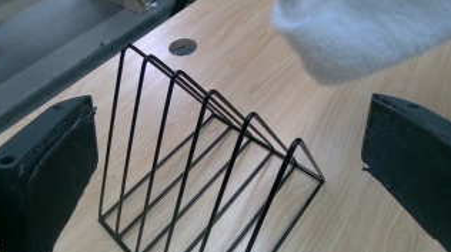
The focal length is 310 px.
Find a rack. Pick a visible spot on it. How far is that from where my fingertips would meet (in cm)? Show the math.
Where the fingertips would meet: pixel (222, 111), depth ≈ 11.4 cm
Rack: pixel (200, 167), depth ≈ 36.7 cm
Forward = object depth - fingertip depth = 36.7 - 11.4 = 25.3 cm
Right of the fingertips ≈ -0.4 cm
Down from the fingertips ≈ 8.2 cm
Distance = √(forward² + right² + down²) = √(25.3² + (-0.4)² + 8.2²) = 26.6 cm
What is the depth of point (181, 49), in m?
0.535
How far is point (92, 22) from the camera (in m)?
1.760
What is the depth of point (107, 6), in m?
1.866
